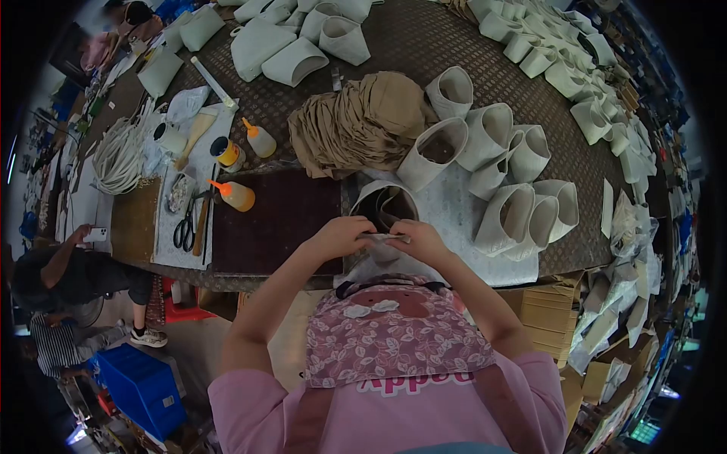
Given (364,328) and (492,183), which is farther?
(492,183)

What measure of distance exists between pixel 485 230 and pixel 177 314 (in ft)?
4.930

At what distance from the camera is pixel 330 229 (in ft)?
1.407

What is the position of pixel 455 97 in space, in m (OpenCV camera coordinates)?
(0.326, -0.459, 0.636)

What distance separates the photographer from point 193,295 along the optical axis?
1347mm

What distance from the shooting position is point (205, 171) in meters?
0.643

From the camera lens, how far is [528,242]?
46.9 cm

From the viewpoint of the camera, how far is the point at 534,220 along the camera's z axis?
0.550 meters

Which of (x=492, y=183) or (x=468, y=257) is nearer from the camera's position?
(x=492, y=183)

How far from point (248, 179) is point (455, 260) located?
0.575 metres

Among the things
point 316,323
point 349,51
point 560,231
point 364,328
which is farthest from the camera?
point 349,51

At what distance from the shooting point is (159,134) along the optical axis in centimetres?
52.0

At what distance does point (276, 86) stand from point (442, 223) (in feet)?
2.369

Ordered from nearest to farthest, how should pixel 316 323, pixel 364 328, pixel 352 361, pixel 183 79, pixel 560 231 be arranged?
pixel 352 361, pixel 364 328, pixel 316 323, pixel 560 231, pixel 183 79

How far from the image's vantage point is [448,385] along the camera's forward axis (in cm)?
19.2

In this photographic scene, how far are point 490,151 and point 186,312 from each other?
165.9 cm

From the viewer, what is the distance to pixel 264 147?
586 millimetres

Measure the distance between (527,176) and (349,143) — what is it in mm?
542

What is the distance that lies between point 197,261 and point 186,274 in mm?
78

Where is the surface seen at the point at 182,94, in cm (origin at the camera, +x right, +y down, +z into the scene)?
(-74.4, -59.1, 63.7)

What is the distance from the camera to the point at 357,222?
1.483ft

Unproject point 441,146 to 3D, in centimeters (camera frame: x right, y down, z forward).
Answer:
(24.7, -26.1, 62.6)

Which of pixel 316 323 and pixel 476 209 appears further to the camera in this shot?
pixel 476 209
